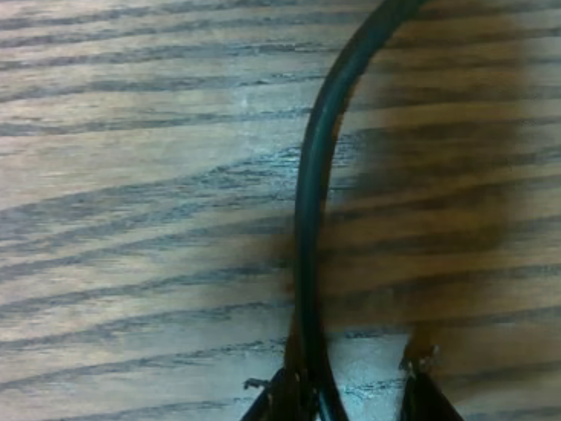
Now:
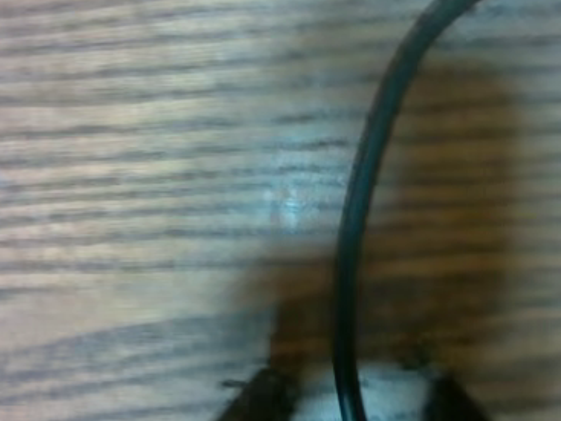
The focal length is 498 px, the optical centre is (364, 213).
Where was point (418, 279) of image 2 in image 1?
[384, 134]
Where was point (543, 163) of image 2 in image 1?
out of view
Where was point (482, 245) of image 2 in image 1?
[455, 93]
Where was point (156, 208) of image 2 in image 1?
[85, 56]
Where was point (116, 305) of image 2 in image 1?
[49, 172]
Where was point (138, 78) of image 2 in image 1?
out of view
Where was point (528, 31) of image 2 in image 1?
out of view
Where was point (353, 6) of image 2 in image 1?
out of view
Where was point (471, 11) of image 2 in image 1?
out of view
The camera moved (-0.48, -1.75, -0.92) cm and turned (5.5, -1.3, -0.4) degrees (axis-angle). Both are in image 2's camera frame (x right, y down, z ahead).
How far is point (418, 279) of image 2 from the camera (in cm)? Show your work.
Match in image 1: (384, 134)
Lens distortion: small
With the camera's turn undone = (384, 134) rotated by (-5.5, 1.3, 0.4) degrees = (395, 183)
Shift in y = 183 - 279 = -96 px
Pixels from centre = 183 - 213 = -30 px
Depth = (focal length * move down - pixels from centre * move ahead) / shift = (498 * (-1.75) - (-30) * (-0.92)) / (-96) = (-871.5 - 27.6) / (-96) = -899.1 / (-96) = 9.4 cm
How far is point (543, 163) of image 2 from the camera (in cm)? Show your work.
Match in image 1: out of view, so can't triangulate
Depth by eye ≈ 8.7 cm
